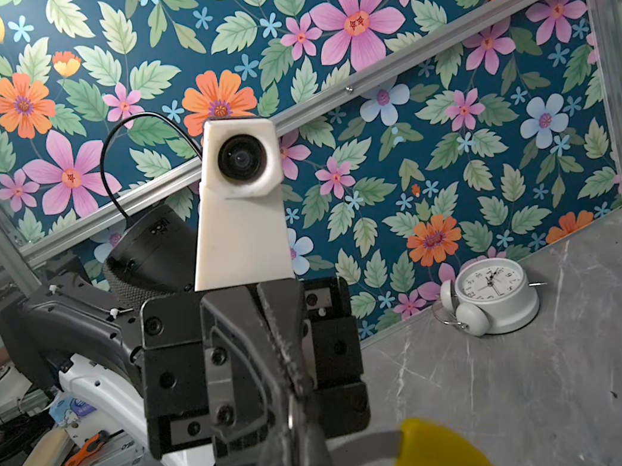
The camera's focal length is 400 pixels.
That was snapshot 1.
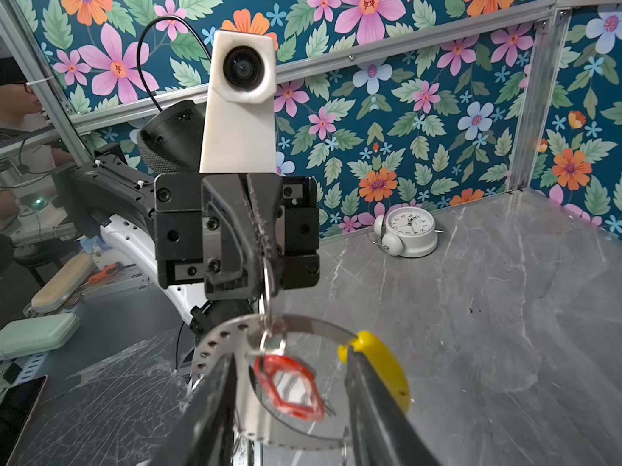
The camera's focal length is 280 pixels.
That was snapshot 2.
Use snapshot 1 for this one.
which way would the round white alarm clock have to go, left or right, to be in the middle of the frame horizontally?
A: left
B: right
A

